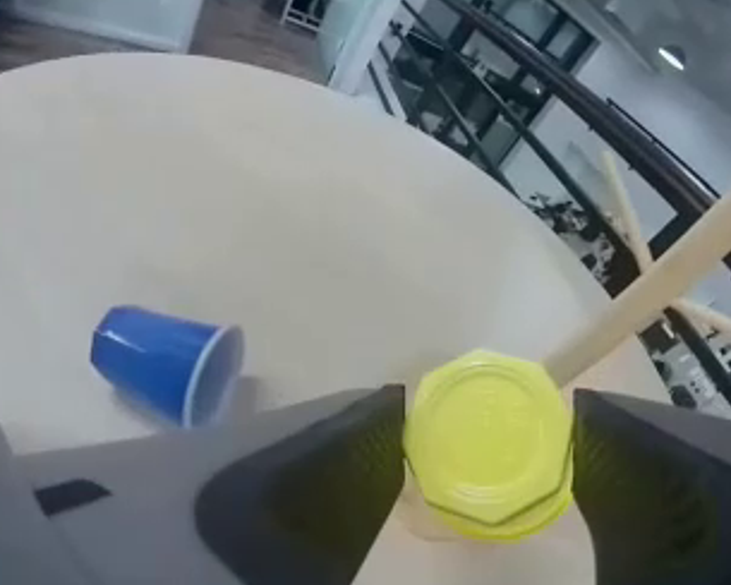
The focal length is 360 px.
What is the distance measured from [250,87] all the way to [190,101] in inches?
4.37

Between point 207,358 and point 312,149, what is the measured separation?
0.36 metres

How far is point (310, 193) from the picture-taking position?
17.04 inches

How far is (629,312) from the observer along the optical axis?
0.484 ft

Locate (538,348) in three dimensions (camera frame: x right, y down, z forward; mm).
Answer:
(201, 75, 409)

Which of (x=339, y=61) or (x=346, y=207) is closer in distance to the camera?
(x=346, y=207)

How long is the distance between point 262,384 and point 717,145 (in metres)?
6.32

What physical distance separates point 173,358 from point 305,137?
381 mm

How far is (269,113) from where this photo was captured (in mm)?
496

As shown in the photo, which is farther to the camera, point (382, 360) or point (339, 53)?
point (339, 53)

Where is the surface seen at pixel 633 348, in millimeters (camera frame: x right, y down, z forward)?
(420, 113, 487)

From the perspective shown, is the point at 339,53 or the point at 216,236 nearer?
the point at 216,236

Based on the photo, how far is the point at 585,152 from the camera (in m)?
5.53

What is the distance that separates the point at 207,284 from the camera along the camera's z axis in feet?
1.04

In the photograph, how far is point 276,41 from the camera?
251.4 centimetres

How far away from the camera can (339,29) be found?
6.741 feet

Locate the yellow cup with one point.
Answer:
(487, 442)

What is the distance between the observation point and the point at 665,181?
58.5 cm
